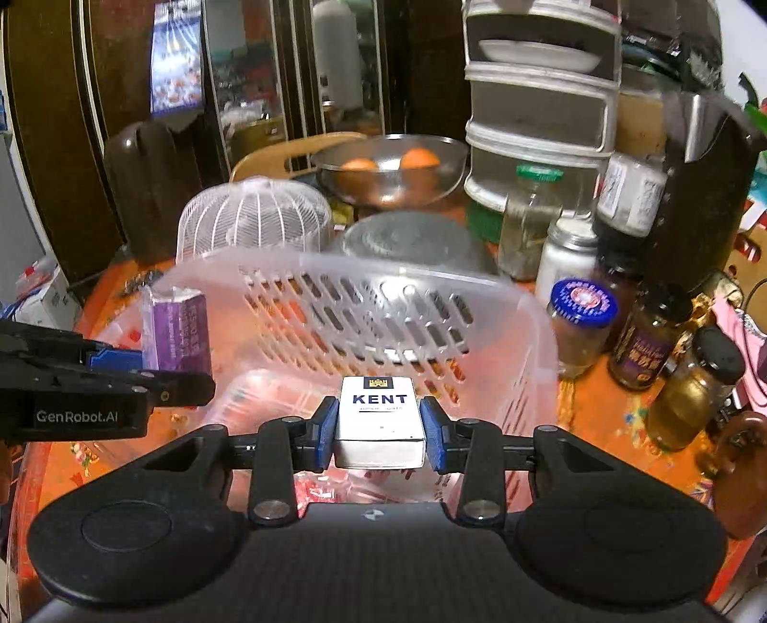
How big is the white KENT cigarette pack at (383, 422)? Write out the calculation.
Physical span ≈ 2.9 cm
Opposite edges: (337, 422), (422, 423)
Span in pixels = √((422 - 337)² + (423 - 422)²) = 85 px
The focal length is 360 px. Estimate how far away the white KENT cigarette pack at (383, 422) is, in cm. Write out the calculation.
Distance = focal length × physical span / span in pixels = 360 × 2.9 / 85 = 12.3 cm
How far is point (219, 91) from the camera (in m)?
0.810
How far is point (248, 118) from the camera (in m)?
0.932
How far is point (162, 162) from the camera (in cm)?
49.9
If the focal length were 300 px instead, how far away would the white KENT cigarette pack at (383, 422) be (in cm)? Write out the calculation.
Distance = focal length × physical span / span in pixels = 300 × 2.9 / 85 = 10.2 cm
